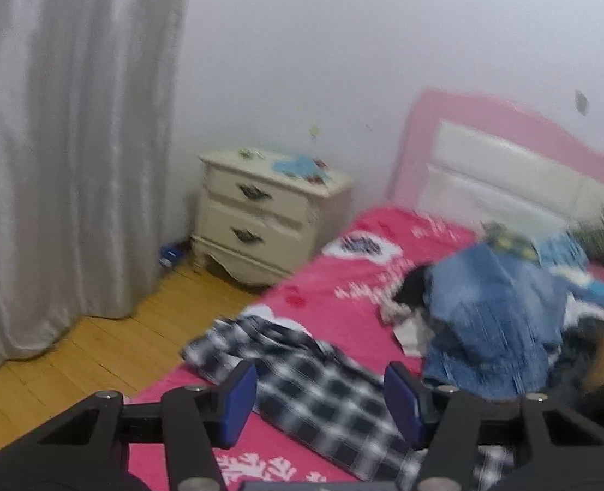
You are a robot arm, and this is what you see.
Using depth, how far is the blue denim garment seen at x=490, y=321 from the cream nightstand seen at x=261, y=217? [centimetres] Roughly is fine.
Estimated: 109 centimetres.
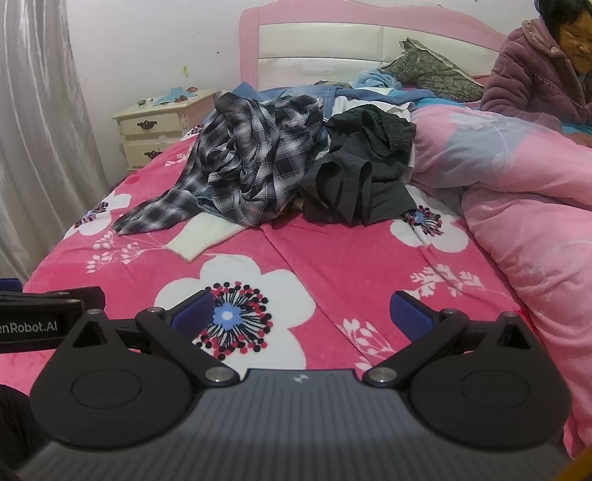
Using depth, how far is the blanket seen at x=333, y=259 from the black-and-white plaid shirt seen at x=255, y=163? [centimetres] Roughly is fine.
Estimated: 20 centimetres.
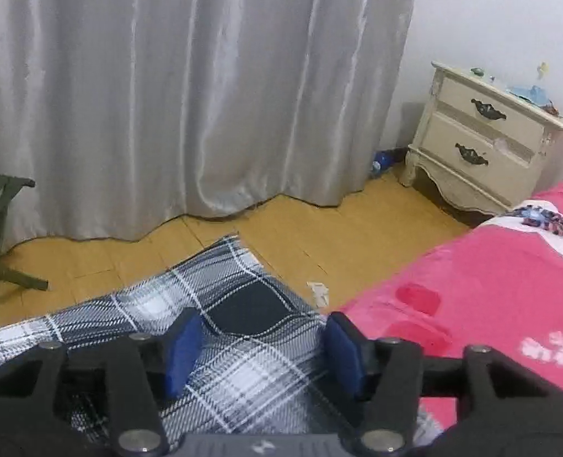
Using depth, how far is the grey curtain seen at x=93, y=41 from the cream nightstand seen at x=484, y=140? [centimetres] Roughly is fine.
Estimated: 129 centimetres.
